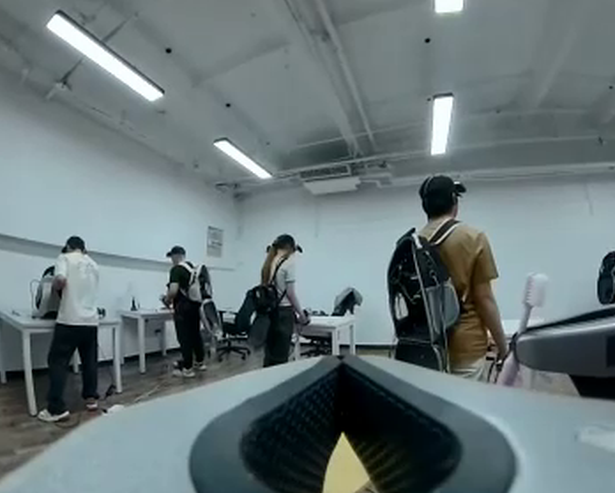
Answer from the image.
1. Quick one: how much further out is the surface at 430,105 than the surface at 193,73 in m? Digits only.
0.65
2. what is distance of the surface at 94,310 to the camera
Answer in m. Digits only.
1.88
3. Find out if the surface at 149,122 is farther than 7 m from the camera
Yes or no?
No
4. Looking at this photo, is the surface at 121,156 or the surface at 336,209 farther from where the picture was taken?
surface at 336,209
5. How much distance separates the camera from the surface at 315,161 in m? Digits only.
4.57
